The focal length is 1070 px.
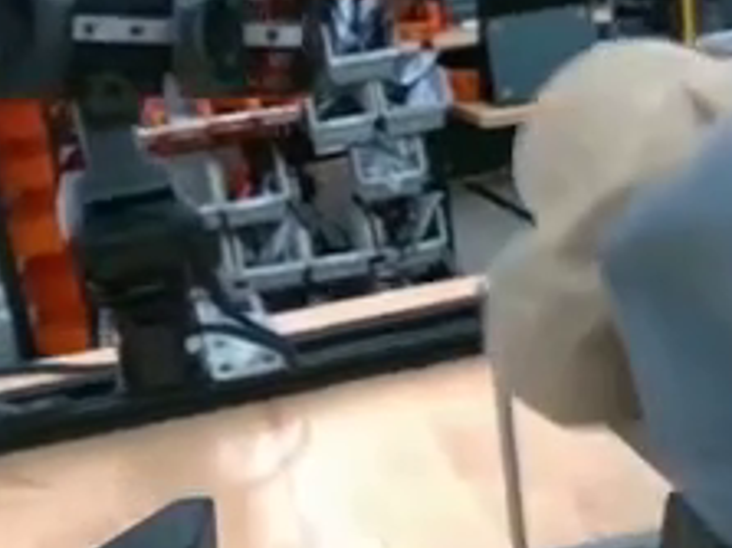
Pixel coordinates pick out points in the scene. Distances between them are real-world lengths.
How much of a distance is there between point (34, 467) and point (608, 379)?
1.560 feet

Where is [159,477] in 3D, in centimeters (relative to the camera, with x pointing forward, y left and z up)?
(63.4, 12.6, -12.4)

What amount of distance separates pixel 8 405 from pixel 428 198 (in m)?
1.883

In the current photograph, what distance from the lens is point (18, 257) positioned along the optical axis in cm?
286.6

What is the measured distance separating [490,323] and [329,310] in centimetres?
57.1

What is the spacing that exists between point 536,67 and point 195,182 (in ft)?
2.759

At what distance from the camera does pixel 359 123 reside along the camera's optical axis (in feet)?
7.962

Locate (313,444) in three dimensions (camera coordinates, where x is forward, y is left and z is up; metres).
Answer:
(0.650, 0.033, -0.106)

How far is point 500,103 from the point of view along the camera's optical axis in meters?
2.553

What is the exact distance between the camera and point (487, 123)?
2490 millimetres

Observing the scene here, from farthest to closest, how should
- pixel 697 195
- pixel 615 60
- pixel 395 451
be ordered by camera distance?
pixel 395 451
pixel 615 60
pixel 697 195

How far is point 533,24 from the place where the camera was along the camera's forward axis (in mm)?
2511

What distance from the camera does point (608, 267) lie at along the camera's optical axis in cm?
26.2

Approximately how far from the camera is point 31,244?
2.842 metres

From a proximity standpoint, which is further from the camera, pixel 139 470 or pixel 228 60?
pixel 139 470

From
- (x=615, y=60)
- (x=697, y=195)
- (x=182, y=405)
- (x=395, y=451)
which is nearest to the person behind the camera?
(x=697, y=195)

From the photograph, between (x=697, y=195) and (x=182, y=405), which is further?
(x=182, y=405)

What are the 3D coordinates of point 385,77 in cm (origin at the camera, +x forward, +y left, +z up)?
(245.1, -4.2, 44.3)

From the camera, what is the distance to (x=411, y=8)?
8.201ft

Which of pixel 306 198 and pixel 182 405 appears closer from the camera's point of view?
pixel 182 405

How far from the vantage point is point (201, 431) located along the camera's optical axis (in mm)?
692

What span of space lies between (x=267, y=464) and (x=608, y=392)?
14.10 inches

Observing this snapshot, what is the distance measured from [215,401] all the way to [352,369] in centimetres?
9.9
